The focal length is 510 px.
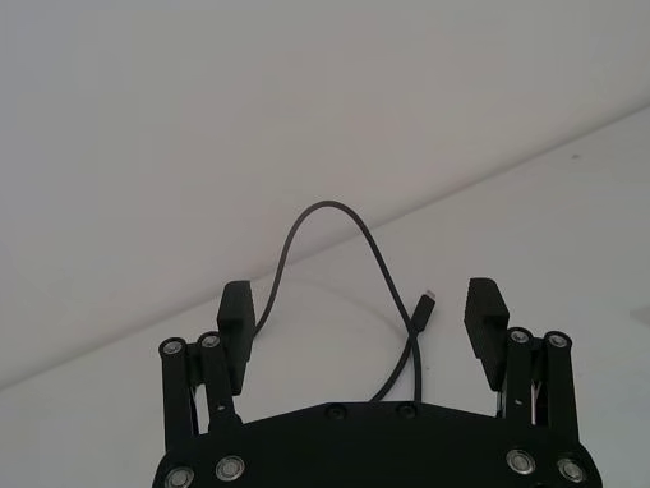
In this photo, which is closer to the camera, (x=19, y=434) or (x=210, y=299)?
(x=19, y=434)

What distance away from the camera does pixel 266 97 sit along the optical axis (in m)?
0.379

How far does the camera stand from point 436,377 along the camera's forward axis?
299mm

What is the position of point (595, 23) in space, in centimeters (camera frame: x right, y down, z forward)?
(28.9, -23.6, 51.5)

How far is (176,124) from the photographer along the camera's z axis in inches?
13.92

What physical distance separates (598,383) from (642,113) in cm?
44.4

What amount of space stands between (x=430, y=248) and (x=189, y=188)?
0.642ft

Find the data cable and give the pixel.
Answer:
(332, 206)

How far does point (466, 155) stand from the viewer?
511mm

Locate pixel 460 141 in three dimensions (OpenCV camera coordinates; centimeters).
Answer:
(13.7, -10.4, 50.0)

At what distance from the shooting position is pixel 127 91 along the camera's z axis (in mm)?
330

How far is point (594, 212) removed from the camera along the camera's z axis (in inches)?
16.51

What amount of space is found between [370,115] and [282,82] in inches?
3.56

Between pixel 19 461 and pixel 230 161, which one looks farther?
pixel 230 161

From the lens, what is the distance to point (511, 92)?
509 millimetres

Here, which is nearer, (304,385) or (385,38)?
(304,385)

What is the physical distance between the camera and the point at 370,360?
0.320 metres

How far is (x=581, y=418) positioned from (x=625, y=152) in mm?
352
